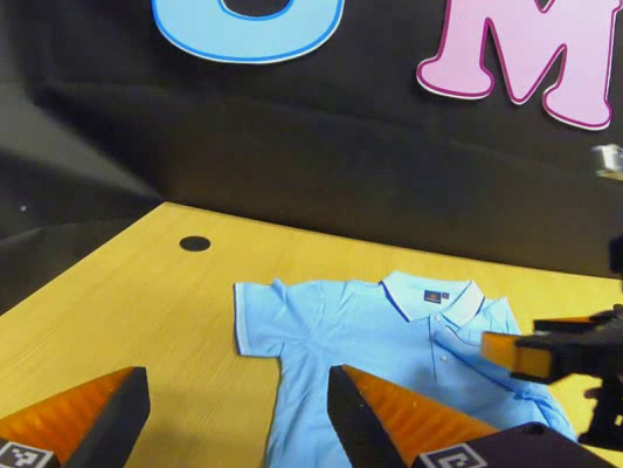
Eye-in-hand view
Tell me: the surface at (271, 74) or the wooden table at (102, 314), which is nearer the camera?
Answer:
I'd say the wooden table at (102, 314).
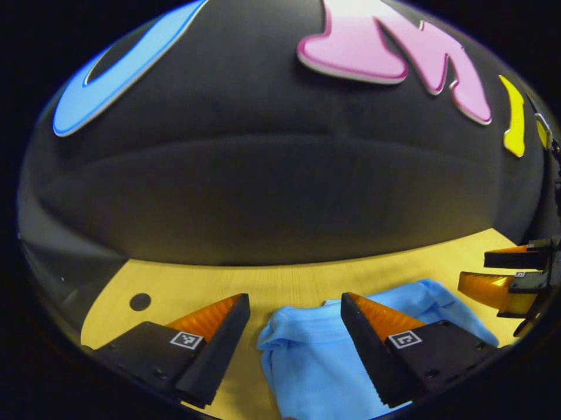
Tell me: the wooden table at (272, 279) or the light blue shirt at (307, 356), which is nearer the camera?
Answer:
I'd say the light blue shirt.
